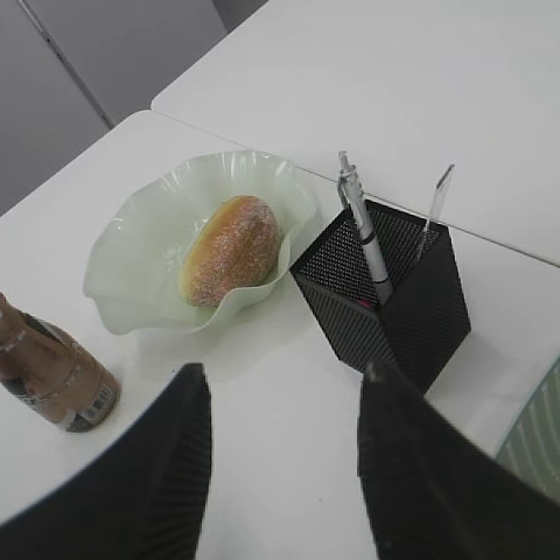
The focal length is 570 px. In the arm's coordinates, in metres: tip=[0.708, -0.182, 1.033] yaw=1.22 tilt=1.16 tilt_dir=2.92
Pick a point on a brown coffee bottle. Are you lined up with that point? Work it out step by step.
Brown coffee bottle: at (34, 358)
Going straight down, the gripper lands: below the picture
Gap right in the picture ~ -0.239 m
Gap up in the picture ~ 0.161 m
Picture right, in the arm's axes = (cos(yaw), sin(yaw)) = (cos(1.22), sin(1.22)) = (0.344, 0.939)
Picture up, in the arm's axes = (-sin(yaw), cos(yaw)) = (-0.939, 0.344)
Move = gap right * picture right + gap up * picture up = -0.239 * (0.344, 0.939) + 0.161 * (-0.939, 0.344) = (-0.233, -0.169) m
Goal = tip + move = (0.708, -0.182) + (-0.233, -0.169) = (0.475, -0.351) m
Distance to move = sqrt((-0.233)**2 + (-0.169)**2) = 0.288 m
Lined up (within 0.02 m)? 0.288 >= 0.02, so no
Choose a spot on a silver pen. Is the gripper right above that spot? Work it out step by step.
Silver pen: at (350, 189)
Going straight down, the gripper lands: below the picture
Gap right in the picture ~ 0.008 m
Gap up in the picture ~ 0.209 m
Picture right, in the arm's axes = (cos(yaw), sin(yaw)) = (cos(1.22), sin(1.22)) = (0.344, 0.939)
Picture up, in the arm's axes = (-sin(yaw), cos(yaw)) = (-0.939, 0.344)
Move = gap right * picture right + gap up * picture up = 0.008 * (0.344, 0.939) + 0.209 * (-0.939, 0.344) = (-0.193, 0.079) m
Goal = tip + move = (0.708, -0.182) + (-0.193, 0.079) = (0.515, -0.103) m
Distance to move = sqrt((-0.193)**2 + 0.079**2) = 0.209 m
Lined up (within 0.02 m)? 0.209 >= 0.02, so no
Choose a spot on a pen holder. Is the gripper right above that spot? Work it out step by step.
Pen holder: at (420, 326)
Going straight down, the gripper lands: below the picture
Gap right in the picture ~ 0.033 m
Gap up in the picture ~ 0.137 m
Picture right, in the arm's axes = (cos(yaw), sin(yaw)) = (cos(1.22), sin(1.22)) = (0.344, 0.939)
Picture up, in the arm's axes = (-sin(yaw), cos(yaw)) = (-0.939, 0.344)
Move = gap right * picture right + gap up * picture up = 0.033 * (0.344, 0.939) + 0.137 * (-0.939, 0.344) = (-0.117, 0.078) m
Goal = tip + move = (0.708, -0.182) + (-0.117, 0.078) = (0.591, -0.104) m
Distance to move = sqrt((-0.117)**2 + 0.078**2) = 0.141 m
Lined up (within 0.02 m)? 0.141 >= 0.02, so no
